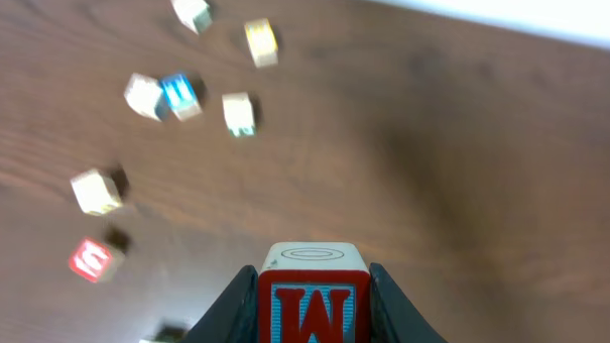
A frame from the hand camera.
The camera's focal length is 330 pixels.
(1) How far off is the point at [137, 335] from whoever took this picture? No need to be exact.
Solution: 34 centimetres, roughly.
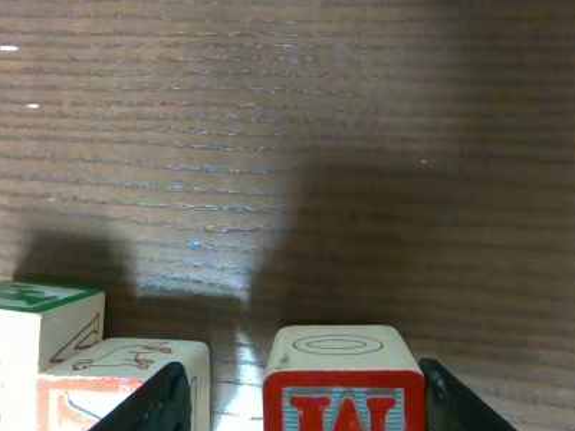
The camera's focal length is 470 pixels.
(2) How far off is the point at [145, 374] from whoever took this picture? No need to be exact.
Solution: 10 centimetres, roughly.
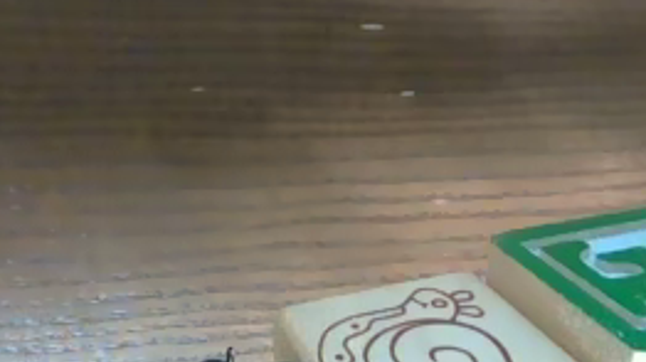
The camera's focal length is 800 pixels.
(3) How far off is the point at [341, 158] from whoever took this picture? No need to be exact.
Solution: 18 centimetres, roughly.
